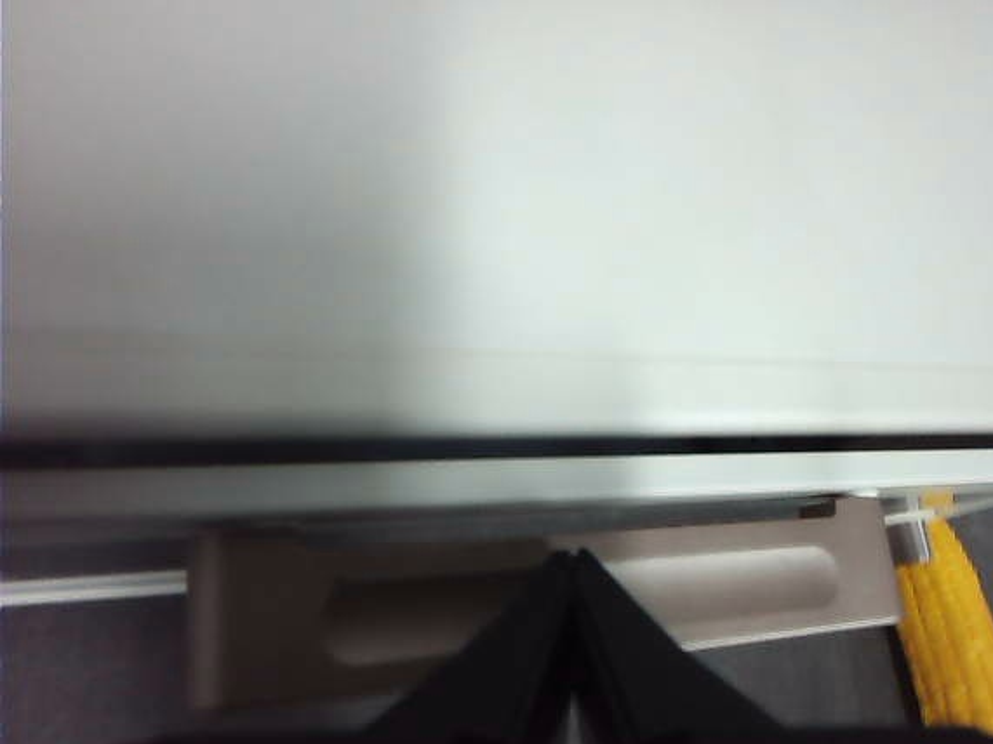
tcp to the beige handle at pixel (456, 623) along the approach axis, how far
Answer:
approximately 0.9 cm
How far is the corn cob at pixel (960, 631) from the fingertips, broken down into sideways, up-down and forward-back?
Answer:
right by 18.0 cm, down by 15.1 cm, forward by 20.6 cm
Give the two-axis move, ignoring depth, that centers the gripper on the beige handle at pixel (456, 623).
Answer:
left by 2.0 cm, down by 0.9 cm
